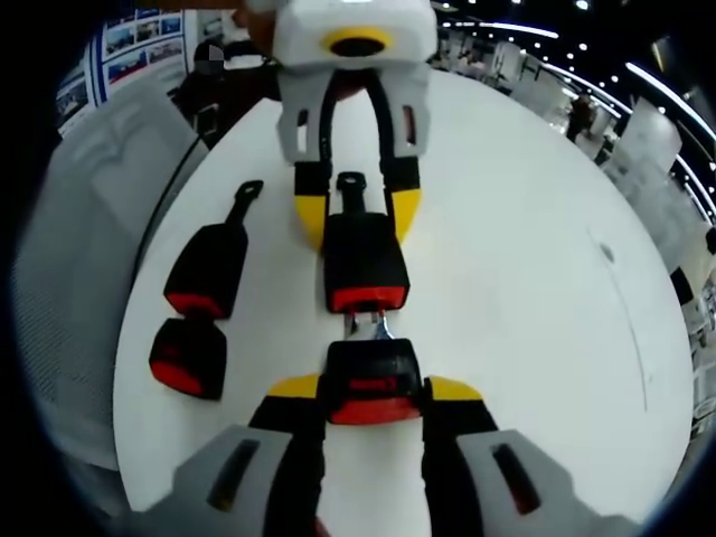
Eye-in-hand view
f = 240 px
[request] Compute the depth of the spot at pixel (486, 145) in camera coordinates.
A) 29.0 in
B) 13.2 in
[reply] B) 13.2 in
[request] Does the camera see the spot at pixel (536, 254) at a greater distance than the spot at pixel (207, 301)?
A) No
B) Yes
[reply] B) Yes
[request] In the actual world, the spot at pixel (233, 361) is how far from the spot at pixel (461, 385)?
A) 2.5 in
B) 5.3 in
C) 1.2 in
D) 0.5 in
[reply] B) 5.3 in
